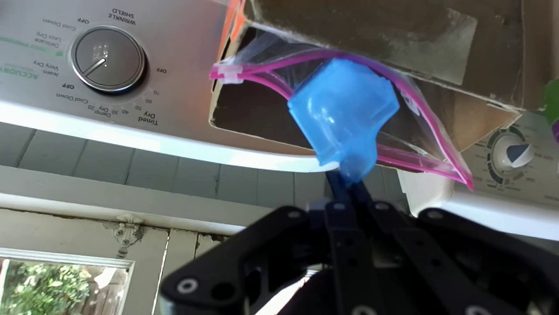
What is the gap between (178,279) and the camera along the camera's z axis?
0.288ft

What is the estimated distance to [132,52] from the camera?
1.097 ft

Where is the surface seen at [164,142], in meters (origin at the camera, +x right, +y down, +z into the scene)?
(-0.137, -0.019, 0.374)

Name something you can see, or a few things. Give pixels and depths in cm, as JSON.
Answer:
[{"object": "blue scoop", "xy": [340, 107], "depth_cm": 15.4}]

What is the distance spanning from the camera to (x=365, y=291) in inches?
2.95

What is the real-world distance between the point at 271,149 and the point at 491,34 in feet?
0.809

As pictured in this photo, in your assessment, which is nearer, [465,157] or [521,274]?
[521,274]

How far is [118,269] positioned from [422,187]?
0.506m

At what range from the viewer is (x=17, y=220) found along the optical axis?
1.639 ft

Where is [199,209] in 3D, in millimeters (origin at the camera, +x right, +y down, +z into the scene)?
(-143, 88, 556)

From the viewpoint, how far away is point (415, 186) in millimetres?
512

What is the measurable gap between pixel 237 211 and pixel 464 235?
1.628ft

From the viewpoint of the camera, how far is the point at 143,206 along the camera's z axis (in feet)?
1.725

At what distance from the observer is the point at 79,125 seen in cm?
34.8

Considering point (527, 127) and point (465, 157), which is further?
point (527, 127)

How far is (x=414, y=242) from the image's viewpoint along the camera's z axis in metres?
0.098

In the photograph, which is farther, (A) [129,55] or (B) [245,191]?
(B) [245,191]

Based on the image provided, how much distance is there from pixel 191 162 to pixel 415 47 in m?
0.528
